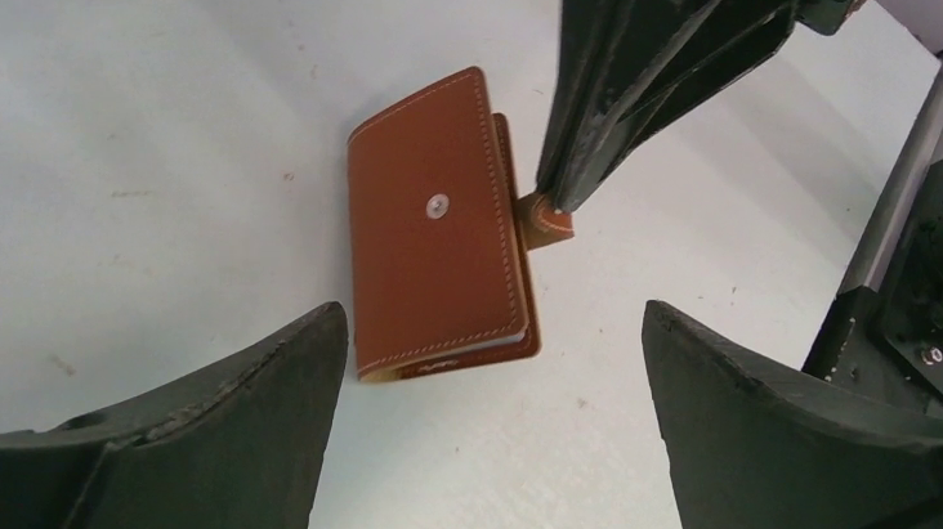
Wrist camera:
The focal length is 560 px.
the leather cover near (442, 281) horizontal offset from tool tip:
left: 2cm
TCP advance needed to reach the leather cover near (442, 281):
3cm
